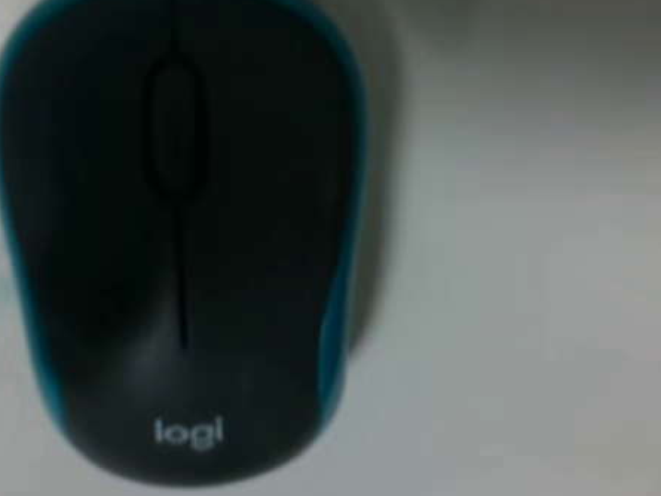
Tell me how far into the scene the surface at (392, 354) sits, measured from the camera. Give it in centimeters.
I'd say 18cm.
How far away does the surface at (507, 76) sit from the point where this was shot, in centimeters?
Roughly 15cm.
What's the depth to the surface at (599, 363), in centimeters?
The surface at (599, 363) sits about 19cm away.
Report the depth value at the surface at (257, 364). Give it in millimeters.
143mm.
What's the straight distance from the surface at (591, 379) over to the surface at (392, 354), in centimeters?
It comes to 4cm.
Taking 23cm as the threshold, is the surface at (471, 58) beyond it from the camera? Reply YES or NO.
NO
